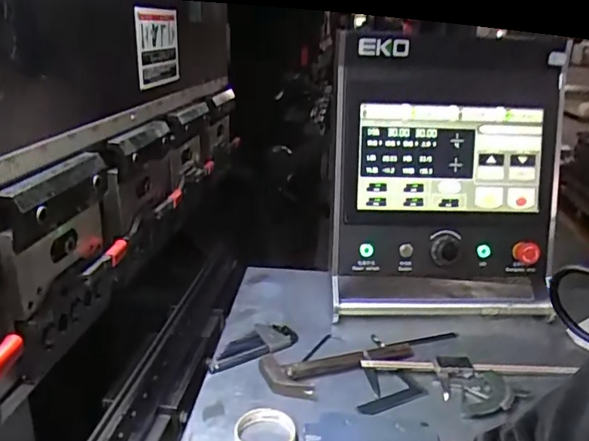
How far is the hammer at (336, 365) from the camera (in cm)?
86.6
